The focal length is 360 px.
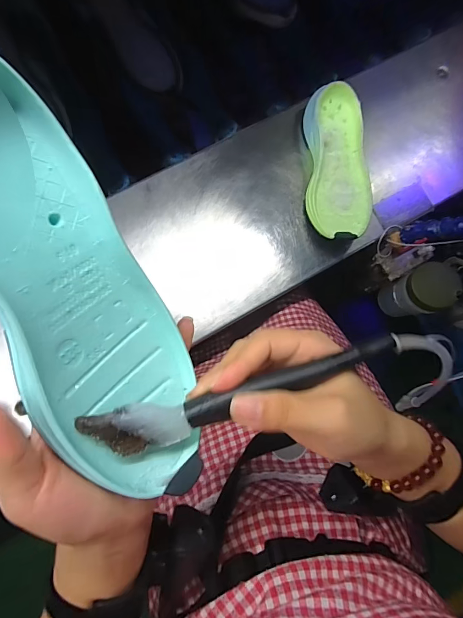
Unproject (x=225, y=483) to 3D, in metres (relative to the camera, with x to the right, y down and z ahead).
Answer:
(-0.006, 0.175, 0.364)

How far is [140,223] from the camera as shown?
0.499 m

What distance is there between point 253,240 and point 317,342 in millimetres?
331

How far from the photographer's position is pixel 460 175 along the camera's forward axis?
546 mm

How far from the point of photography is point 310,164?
53.4 centimetres

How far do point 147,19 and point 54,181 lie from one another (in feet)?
1.754

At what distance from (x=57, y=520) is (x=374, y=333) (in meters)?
0.879

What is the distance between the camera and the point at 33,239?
16.6cm

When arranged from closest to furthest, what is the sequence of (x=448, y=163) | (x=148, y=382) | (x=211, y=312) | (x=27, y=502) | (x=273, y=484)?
1. (x=27, y=502)
2. (x=148, y=382)
3. (x=273, y=484)
4. (x=211, y=312)
5. (x=448, y=163)

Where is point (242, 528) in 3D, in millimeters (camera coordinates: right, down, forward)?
(10, 197, 326)

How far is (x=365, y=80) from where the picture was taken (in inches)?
21.90

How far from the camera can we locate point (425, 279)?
58.9 centimetres

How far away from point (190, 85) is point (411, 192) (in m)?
0.382

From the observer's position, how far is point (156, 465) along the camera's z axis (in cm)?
20.4

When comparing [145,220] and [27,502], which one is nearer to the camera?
[27,502]

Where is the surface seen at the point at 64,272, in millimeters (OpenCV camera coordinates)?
(-82, -18, 178)

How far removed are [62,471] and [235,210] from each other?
41.6 cm

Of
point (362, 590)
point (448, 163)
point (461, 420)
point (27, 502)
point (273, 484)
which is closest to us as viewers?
point (27, 502)

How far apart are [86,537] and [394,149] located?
1.991 ft

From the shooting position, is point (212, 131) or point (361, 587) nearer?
point (361, 587)

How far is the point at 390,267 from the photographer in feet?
1.903

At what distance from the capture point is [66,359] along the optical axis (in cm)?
17.9

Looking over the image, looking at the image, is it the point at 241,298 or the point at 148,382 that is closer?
the point at 148,382
